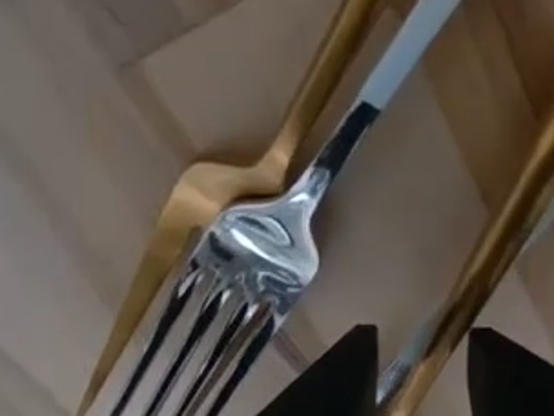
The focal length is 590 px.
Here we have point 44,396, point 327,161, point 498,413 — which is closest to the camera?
point 498,413

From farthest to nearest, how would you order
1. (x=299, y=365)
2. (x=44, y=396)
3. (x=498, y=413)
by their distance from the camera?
(x=44, y=396), (x=299, y=365), (x=498, y=413)

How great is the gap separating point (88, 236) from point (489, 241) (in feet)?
0.251

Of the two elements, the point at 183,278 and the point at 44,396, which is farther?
the point at 44,396

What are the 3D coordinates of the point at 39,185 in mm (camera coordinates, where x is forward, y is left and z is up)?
(119, 43, 4)

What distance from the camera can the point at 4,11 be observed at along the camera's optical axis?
104mm

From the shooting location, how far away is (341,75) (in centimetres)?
9.4

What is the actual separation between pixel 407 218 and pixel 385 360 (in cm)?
3.4

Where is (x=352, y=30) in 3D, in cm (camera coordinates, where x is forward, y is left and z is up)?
(9.1, -1.2, 2.7)

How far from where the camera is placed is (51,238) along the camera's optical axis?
0.407 ft

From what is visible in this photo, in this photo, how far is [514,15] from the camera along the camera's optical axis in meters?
0.085

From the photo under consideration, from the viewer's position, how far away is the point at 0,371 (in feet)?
0.482

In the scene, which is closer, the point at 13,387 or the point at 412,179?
the point at 412,179

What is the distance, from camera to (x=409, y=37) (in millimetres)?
89

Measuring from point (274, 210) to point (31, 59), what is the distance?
0.152ft

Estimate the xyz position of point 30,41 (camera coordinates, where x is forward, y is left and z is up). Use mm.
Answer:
(105, 39, 27)

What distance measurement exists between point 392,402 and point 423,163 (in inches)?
2.22

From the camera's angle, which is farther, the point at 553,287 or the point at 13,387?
the point at 13,387

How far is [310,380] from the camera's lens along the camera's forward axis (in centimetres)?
8.0

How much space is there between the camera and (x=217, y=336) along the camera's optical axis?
12.1 cm

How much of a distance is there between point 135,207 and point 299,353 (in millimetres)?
44

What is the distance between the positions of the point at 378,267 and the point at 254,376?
3.8 centimetres

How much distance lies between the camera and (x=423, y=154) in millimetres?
98
